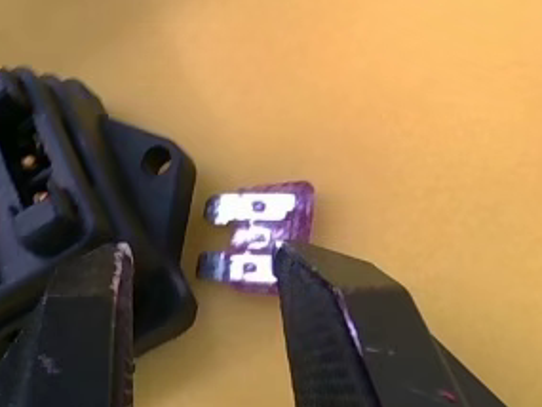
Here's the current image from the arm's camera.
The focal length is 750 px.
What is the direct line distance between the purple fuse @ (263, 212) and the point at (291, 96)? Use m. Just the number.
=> 0.026
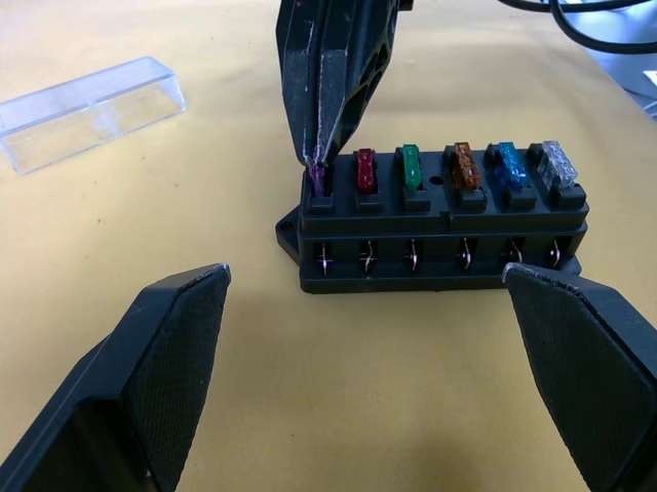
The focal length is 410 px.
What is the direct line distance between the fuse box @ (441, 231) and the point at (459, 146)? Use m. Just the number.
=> 0.031
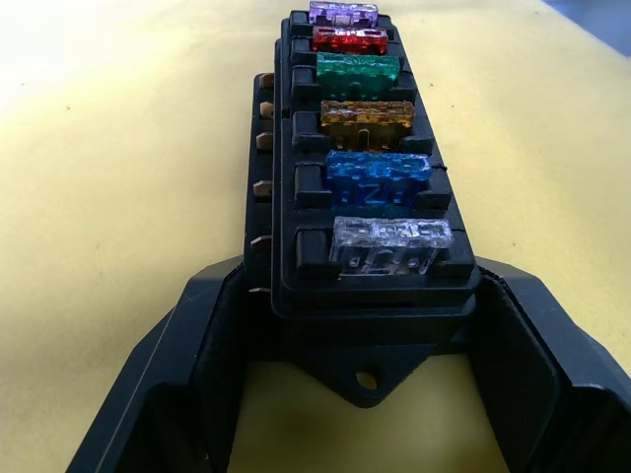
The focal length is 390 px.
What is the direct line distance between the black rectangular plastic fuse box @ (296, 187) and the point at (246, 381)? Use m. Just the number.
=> 0.041
